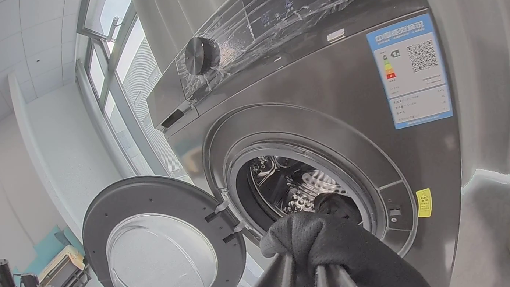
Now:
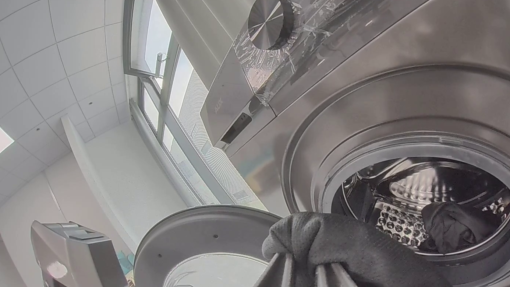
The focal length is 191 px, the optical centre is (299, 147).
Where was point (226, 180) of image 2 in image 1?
[165, 155]
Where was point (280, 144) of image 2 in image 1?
[202, 135]
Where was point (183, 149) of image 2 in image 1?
[124, 118]
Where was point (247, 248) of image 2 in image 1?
[176, 211]
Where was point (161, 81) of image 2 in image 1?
[112, 45]
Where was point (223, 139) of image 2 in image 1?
[163, 124]
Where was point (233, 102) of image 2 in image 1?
[172, 100]
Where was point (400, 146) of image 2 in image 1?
[270, 148]
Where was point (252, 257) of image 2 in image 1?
[178, 219]
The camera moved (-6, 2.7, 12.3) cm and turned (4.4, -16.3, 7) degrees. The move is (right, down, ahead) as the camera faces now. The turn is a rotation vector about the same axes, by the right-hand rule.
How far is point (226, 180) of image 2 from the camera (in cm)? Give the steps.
Match in image 1: (165, 155)
Lens distortion: too large to triangulate
Depth by eye ~ 250.1 cm
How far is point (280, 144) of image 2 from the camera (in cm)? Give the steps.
Match in image 1: (202, 135)
Lens distortion: too large to triangulate
Depth by eye ~ 28.0 cm
